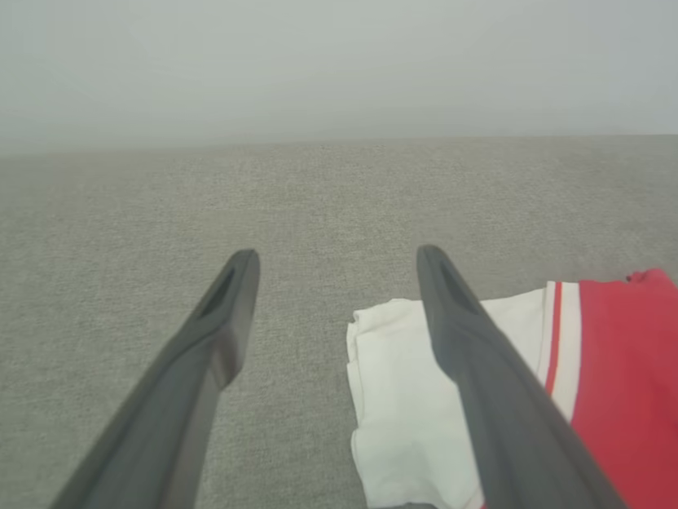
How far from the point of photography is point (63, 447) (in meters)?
0.200

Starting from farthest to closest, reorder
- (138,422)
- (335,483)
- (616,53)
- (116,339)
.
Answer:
1. (616,53)
2. (116,339)
3. (335,483)
4. (138,422)

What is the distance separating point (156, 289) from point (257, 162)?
0.167 metres

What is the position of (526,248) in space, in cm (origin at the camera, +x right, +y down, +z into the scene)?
(14.6, -0.5, 30.5)

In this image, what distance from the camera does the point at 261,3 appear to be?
445mm

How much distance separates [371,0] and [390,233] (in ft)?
1.072

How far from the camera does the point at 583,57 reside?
55.0cm

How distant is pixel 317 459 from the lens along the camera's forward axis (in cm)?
20.1

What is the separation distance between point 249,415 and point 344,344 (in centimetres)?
6.4

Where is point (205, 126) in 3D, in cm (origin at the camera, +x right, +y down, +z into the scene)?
(-18.4, -17.7, 54.6)

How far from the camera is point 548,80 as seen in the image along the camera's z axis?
56.9cm

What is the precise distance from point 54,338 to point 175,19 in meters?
0.381

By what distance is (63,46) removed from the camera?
0.450 meters

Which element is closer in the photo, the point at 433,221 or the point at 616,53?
the point at 433,221

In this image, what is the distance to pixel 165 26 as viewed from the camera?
0.449m

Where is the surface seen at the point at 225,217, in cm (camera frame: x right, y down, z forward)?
(-8.9, -2.9, 31.4)

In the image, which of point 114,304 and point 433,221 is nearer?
point 114,304

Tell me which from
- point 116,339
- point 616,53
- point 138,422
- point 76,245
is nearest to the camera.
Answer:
point 138,422

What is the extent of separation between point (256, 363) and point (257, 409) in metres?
0.026

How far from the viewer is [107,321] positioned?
24.7 centimetres

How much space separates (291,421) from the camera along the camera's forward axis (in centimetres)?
21.2

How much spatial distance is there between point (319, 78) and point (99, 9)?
260mm

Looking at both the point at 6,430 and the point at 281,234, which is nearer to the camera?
the point at 6,430
